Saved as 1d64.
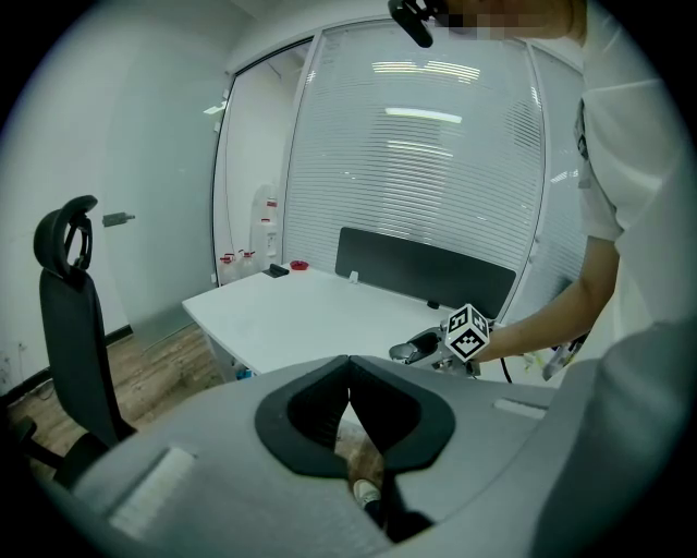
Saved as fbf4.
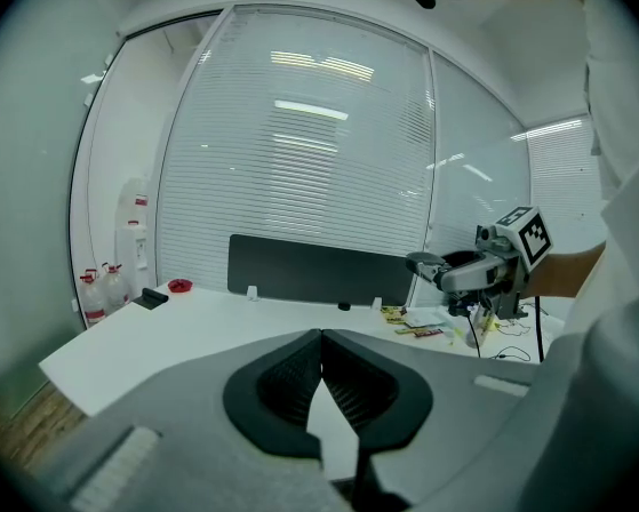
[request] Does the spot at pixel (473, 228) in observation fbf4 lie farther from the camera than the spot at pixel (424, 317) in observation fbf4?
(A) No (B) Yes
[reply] (B) Yes
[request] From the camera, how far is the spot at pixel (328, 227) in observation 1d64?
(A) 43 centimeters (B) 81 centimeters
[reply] (B) 81 centimeters
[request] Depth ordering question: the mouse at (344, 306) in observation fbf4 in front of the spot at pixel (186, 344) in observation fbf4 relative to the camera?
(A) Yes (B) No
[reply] (B) No
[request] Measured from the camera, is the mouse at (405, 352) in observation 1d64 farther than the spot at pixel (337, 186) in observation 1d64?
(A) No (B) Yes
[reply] (A) No
